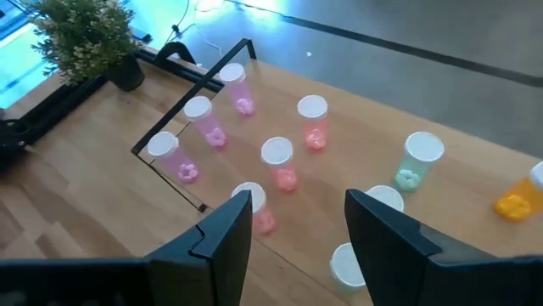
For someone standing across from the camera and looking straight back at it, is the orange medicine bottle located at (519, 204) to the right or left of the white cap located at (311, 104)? left
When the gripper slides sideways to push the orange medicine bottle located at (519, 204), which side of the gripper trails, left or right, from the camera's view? left
